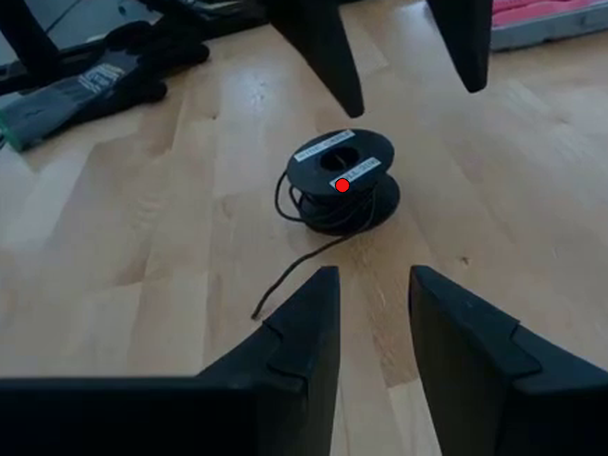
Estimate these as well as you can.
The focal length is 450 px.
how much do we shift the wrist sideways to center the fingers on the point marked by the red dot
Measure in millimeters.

5 mm left.

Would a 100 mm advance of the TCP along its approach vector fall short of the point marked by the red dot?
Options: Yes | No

Yes

